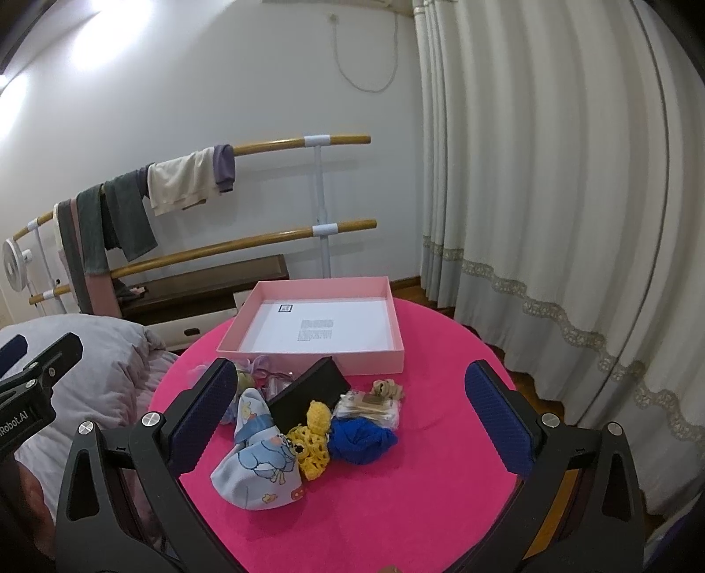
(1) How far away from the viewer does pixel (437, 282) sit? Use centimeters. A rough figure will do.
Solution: It's 175 cm away.
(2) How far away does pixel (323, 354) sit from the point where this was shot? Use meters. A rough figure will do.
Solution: 0.37 m, roughly.
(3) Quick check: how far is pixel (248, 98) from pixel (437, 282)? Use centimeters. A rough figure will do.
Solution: ~164 cm
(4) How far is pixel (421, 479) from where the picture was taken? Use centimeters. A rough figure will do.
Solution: About 24 cm from the camera.
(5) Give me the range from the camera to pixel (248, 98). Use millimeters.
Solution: 1182 mm from the camera.
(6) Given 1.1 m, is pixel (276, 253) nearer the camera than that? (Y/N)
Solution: N
